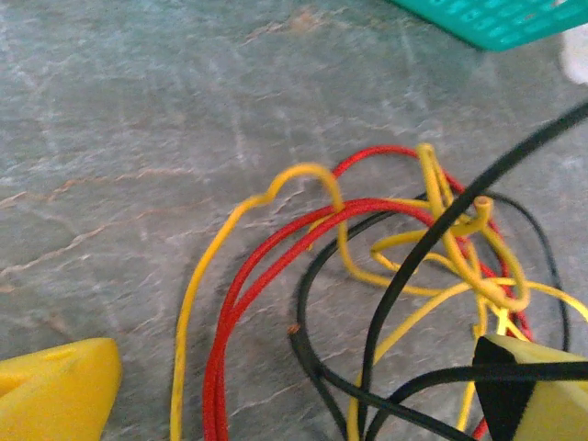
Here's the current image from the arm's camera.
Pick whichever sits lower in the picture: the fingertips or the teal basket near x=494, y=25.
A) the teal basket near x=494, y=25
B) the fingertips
B)
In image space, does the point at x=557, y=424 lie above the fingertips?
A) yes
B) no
B)
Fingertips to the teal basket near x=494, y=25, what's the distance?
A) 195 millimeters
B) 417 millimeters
A)
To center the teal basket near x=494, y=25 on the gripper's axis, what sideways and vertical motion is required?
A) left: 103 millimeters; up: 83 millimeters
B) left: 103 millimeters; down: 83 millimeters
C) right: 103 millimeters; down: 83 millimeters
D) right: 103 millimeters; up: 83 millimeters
D)
